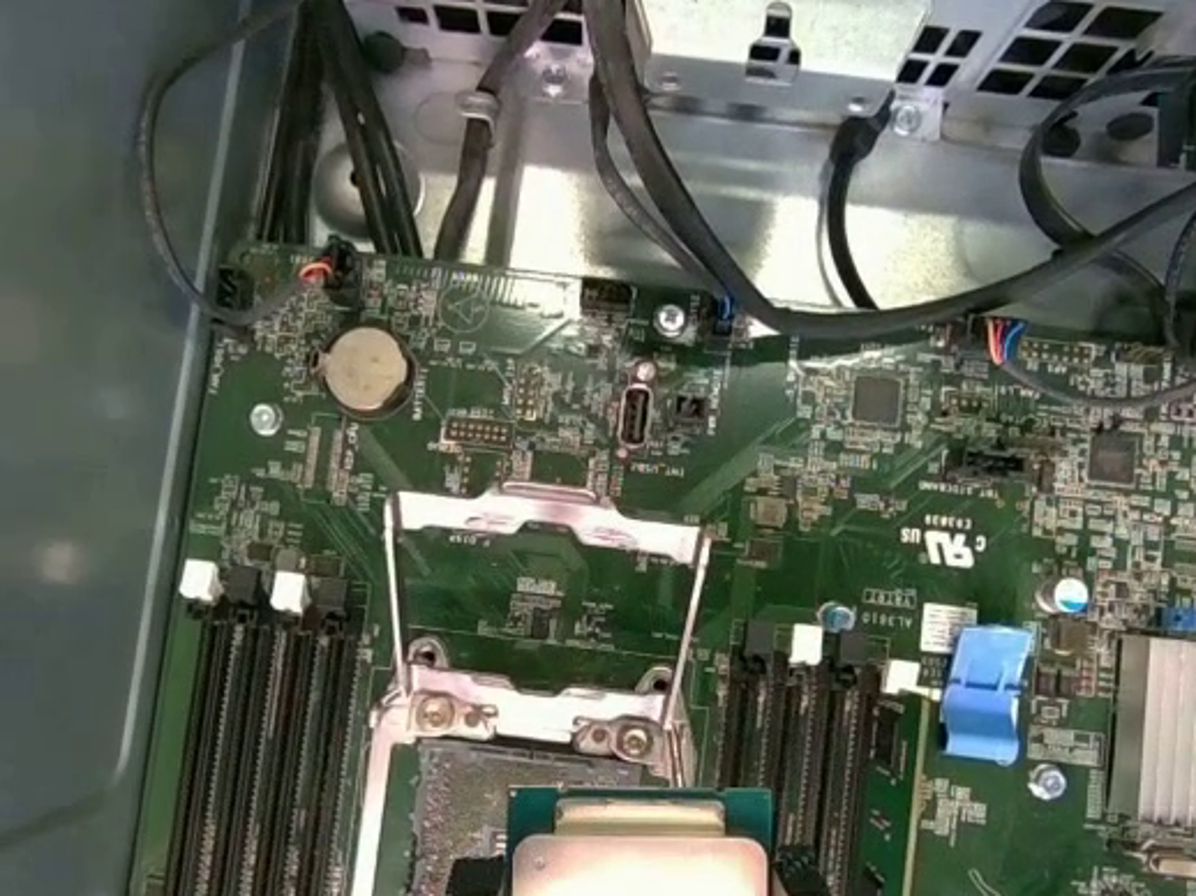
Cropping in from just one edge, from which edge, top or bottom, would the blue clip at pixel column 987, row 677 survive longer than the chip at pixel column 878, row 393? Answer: top
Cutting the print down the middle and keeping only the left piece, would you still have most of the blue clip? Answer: no
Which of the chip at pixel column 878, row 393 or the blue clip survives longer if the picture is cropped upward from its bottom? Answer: the chip
